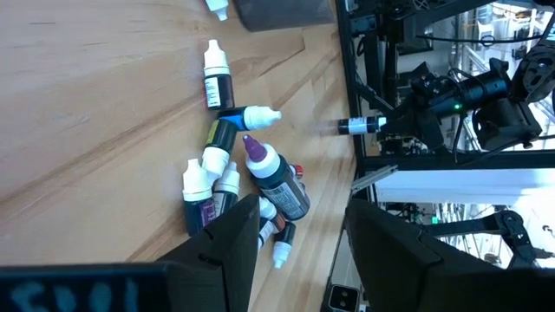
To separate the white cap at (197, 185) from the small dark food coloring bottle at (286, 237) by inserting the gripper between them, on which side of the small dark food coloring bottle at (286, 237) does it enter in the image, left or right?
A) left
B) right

A

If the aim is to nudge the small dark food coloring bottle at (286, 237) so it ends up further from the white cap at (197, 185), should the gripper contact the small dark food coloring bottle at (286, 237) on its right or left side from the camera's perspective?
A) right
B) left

B

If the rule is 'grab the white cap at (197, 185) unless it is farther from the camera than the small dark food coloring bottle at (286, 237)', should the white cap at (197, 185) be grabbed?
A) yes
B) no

A

